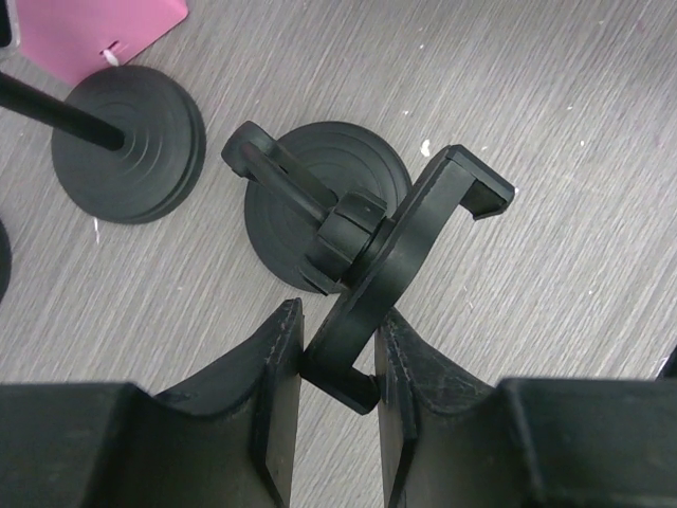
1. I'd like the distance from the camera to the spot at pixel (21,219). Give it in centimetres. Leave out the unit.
35
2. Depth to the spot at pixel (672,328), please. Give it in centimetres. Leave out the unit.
27
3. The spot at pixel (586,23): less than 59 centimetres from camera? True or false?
true
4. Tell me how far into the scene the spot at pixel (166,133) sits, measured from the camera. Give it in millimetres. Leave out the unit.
310
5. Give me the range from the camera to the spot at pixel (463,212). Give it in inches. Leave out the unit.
12
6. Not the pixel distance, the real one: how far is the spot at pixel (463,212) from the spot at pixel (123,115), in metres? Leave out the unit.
0.24
